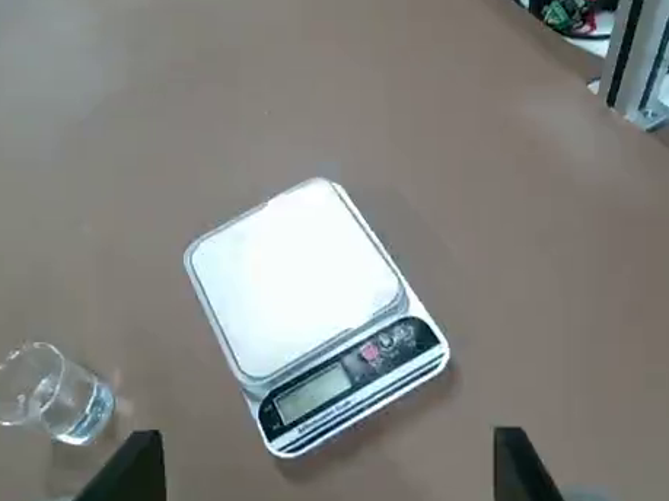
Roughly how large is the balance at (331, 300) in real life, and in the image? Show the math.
Real span ≈ 14.3 cm
Opposite edges: (228, 359), (395, 264)
Span in pixels = sqrt((395 - 228)^2 + (359 - 264)^2) = 192 px
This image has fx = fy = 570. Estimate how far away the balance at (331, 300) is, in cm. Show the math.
Depth = focal length * real span / span in pixels = 570 * 14.3 / 192 = 42.5 cm
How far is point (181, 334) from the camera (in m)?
0.472
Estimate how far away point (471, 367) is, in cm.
41.6
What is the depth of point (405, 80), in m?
0.598
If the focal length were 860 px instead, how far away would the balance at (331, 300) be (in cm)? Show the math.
Depth = focal length * real span / span in pixels = 860 * 14.3 / 192 = 64.1 cm
